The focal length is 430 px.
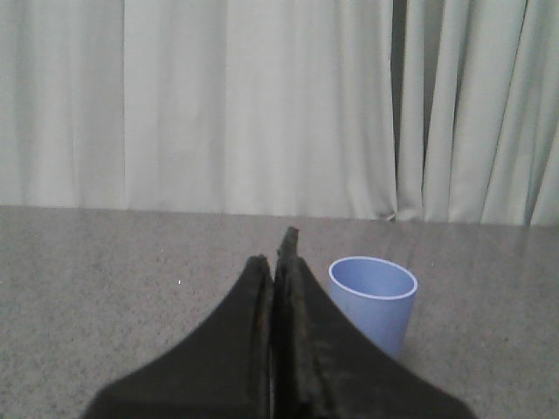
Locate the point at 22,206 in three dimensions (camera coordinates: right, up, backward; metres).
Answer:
(-0.479, -0.030, -0.803)

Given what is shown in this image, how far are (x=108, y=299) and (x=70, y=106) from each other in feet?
1.330

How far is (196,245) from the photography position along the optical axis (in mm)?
679

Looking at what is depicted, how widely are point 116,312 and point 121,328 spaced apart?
34 mm

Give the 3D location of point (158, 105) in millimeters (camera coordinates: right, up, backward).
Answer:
(-215, 150, -759)

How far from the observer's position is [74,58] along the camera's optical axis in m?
0.733

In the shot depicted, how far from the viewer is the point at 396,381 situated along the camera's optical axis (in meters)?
0.065

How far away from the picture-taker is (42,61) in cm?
74.4

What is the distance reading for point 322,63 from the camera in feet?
2.521

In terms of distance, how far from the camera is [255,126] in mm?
806

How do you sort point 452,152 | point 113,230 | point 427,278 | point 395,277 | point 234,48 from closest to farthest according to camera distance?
1. point 395,277
2. point 427,278
3. point 113,230
4. point 234,48
5. point 452,152

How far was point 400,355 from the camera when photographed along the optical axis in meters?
0.450

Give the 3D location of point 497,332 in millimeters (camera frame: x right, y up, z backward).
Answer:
(253, -165, -503)

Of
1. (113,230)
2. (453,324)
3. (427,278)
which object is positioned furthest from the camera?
(113,230)

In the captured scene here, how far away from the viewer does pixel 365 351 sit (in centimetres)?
7.5

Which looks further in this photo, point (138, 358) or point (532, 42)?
point (532, 42)

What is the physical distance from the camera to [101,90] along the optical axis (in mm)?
752

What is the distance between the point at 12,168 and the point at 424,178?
0.780 metres

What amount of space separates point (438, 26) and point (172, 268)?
61.7cm

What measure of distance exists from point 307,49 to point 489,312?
1.658 feet

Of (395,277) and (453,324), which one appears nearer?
(395,277)

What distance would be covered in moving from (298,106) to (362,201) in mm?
230

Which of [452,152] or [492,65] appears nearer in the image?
[492,65]
